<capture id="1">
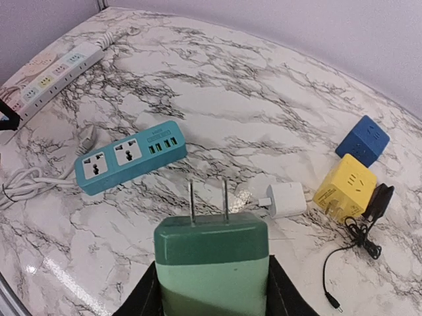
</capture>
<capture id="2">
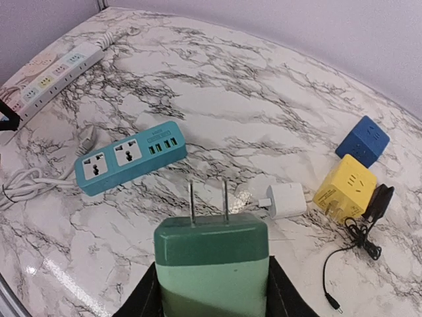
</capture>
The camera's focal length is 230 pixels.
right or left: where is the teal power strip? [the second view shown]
left

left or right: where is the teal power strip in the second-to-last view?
left

